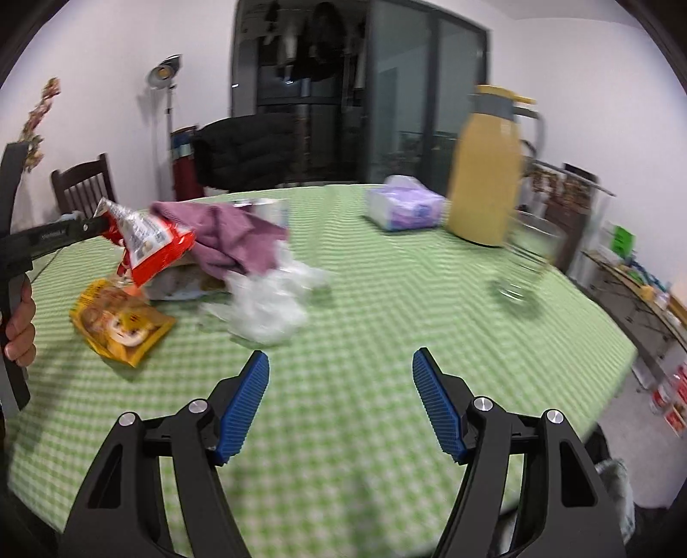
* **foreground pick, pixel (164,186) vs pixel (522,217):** pixel (522,217)
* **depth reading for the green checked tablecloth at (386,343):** 239 mm
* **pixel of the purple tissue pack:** (406,208)
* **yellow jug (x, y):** (485,171)
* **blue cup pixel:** not found
